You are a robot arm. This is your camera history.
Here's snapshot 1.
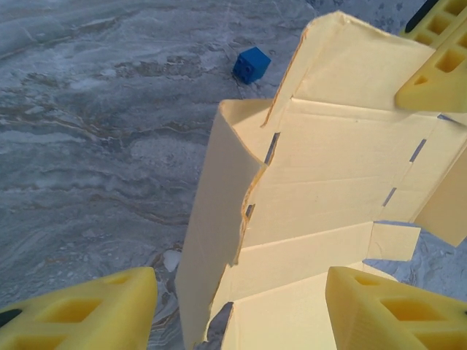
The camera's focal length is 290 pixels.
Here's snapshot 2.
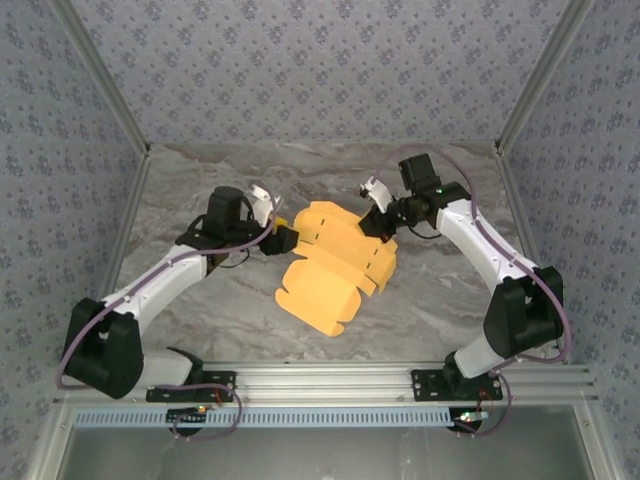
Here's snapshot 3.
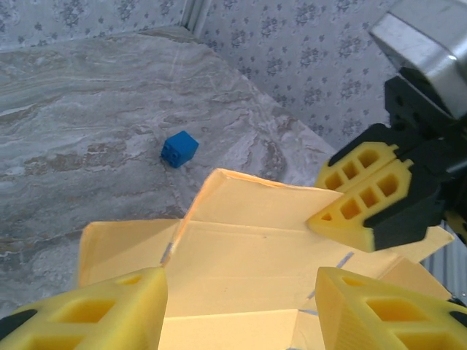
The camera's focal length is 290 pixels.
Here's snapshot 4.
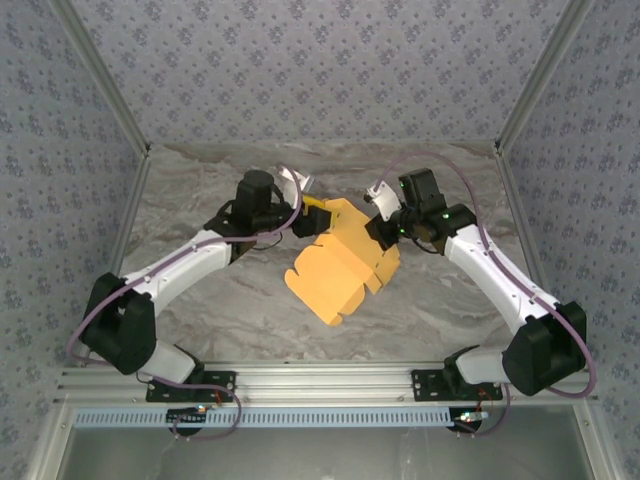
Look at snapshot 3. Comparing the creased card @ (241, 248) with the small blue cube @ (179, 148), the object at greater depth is the small blue cube.
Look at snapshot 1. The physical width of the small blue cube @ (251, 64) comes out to 0.052 m.
